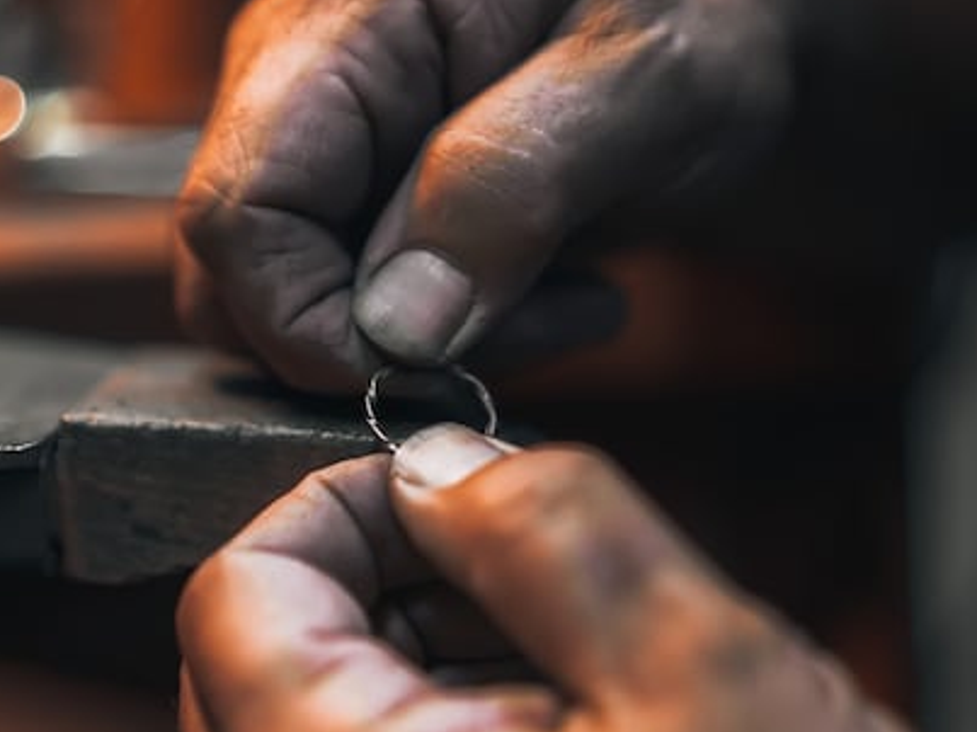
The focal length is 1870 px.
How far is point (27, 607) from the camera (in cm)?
38.0
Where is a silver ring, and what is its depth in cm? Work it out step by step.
Pixel: (440, 369)
Opposite edges: (364, 403), (490, 396)
Size in pixels = sqrt((490 - 364)^2 + (403 - 396)^2) = 126 px
Actual size ≈ 2.0 cm
Distance = focal length * actual size / size in pixels = 1870 * 2.0 / 126 = 29.7 cm
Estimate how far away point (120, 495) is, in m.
0.284
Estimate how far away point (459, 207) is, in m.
0.287
